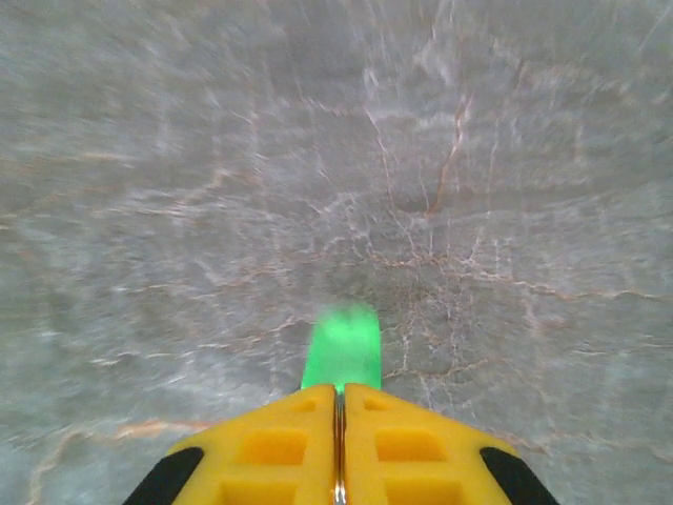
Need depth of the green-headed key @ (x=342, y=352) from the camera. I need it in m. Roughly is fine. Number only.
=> 0.14
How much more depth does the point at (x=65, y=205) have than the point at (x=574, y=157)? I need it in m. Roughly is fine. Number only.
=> 0.03
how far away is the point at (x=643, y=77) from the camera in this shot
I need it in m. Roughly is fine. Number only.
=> 0.13
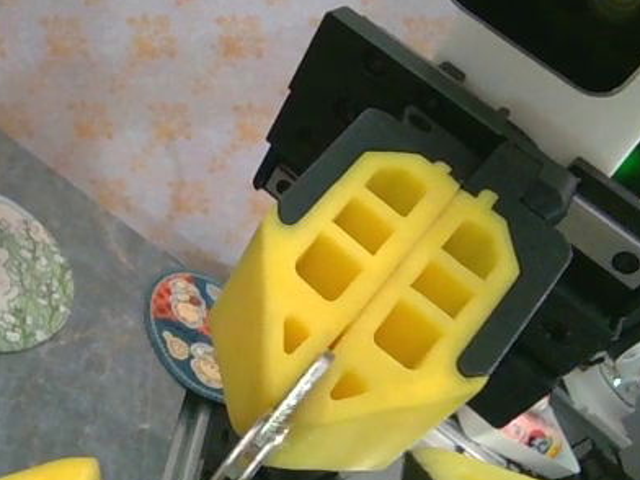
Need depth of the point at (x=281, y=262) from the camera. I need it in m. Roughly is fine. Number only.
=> 0.12
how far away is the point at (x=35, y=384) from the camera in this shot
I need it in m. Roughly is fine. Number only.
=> 0.47
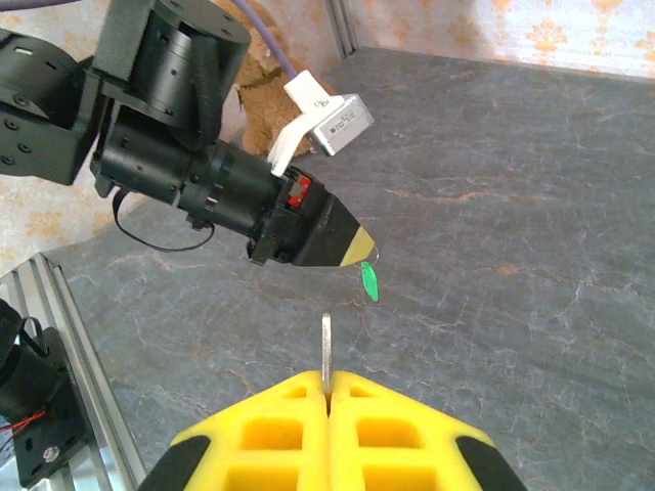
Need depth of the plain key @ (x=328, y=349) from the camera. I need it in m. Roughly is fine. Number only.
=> 0.09
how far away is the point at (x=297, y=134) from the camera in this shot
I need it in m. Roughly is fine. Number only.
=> 0.27
